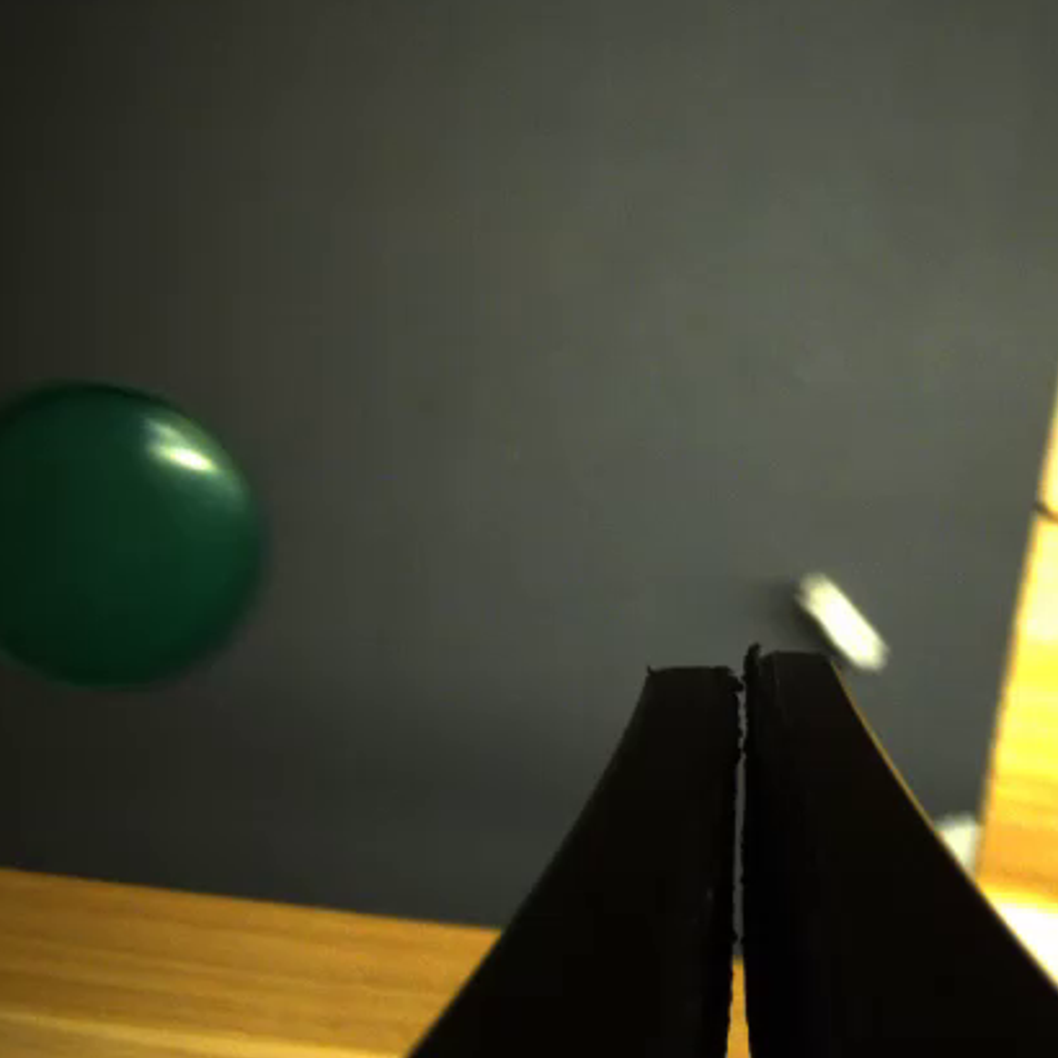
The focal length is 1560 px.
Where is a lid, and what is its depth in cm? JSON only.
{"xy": [101, 530], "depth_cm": 34.4}
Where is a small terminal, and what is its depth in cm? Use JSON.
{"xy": [842, 620], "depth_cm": 36.1}
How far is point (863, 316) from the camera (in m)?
0.367
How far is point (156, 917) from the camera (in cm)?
35.6
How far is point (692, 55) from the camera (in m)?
0.357
